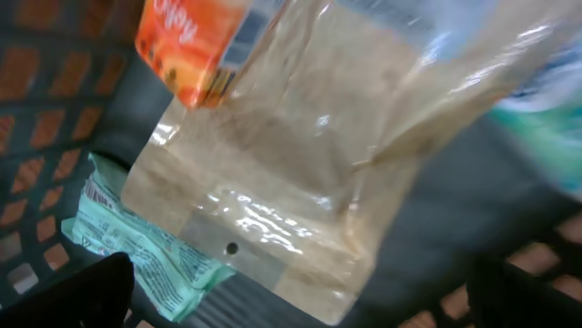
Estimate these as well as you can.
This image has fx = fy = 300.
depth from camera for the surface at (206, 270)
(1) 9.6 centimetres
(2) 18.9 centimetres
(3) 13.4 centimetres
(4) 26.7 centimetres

(2)

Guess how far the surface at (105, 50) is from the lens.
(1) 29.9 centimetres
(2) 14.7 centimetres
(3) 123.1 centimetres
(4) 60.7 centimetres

(2)

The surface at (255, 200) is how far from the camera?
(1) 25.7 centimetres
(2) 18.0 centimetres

(2)

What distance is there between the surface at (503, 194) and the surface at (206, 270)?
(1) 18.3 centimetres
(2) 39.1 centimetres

(1)

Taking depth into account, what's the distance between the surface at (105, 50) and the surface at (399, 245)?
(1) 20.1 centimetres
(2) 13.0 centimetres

(1)

